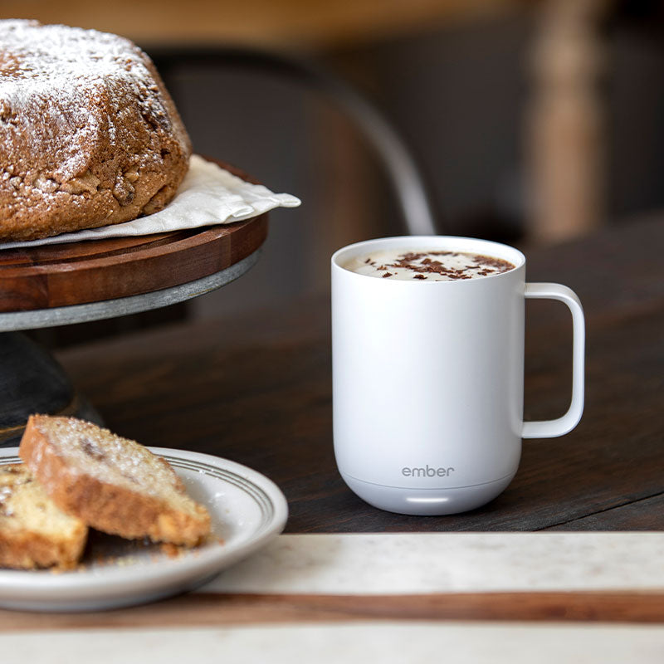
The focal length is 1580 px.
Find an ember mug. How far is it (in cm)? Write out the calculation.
Pixel: (434, 370)
Opposite edges: (432, 512), (439, 238)
Span in pixels = √((439 - 432)² + (512 - 238)²) = 274 px
Physical span ≈ 11.3 cm
Depth = focal length · physical span / span in pixels = 1580 · 11.3 / 274 = 65.2 cm
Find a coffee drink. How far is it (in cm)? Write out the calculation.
Pixel: (426, 265)
Opposite edges: (344, 263), (514, 266)
Span in pixels = √((514 - 344)² + (266 - 263)²) = 170 px
Physical span ≈ 7.1 cm
Depth = focal length · physical span / span in pixels = 1580 · 7.1 / 170 = 66.0 cm
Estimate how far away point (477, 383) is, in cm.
64.2
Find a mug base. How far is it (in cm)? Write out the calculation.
Pixel: (427, 496)
Opposite edges: (353, 491), (504, 490)
Span in pixels = √((504 - 353)² + (491 - 490)²) = 151 px
Physical span ≈ 6.3 cm
Depth = focal length · physical span / span in pixels = 1580 · 6.3 / 151 = 65.9 cm
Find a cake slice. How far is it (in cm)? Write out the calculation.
Pixel: (111, 481)
Opposite edges: (23, 433), (206, 534)
Span in pixels = √((206 - 23)² + (534 - 433)²) = 209 px
Physical span ≈ 7.9 cm
Depth = focal length · physical span / span in pixels = 1580 · 7.9 / 209 = 59.7 cm
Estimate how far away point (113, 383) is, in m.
0.842
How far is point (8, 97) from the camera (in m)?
0.643
